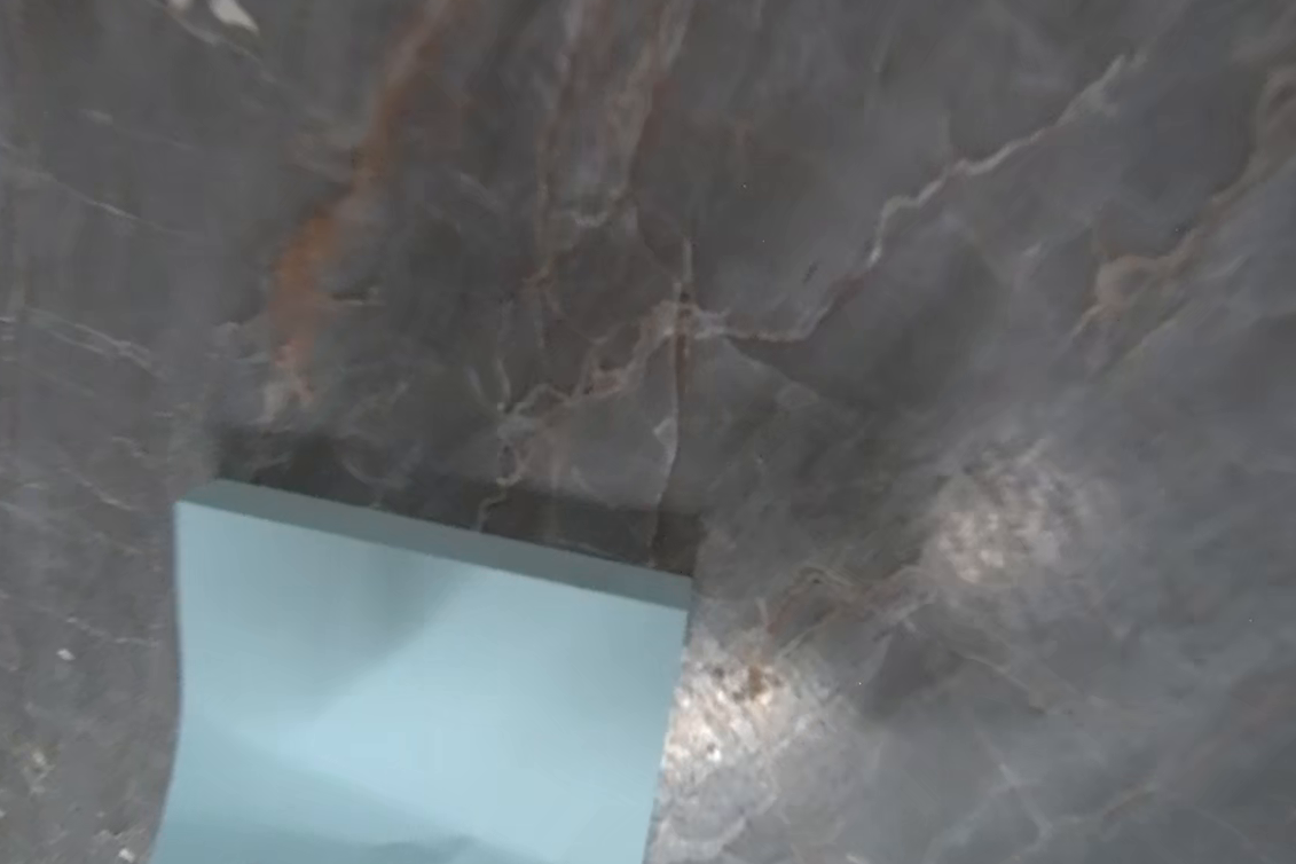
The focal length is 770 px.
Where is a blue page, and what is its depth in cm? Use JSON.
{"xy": [426, 683], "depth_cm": 12.5}
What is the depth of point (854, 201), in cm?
10.4
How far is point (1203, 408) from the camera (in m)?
0.10
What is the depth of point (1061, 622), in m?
0.12
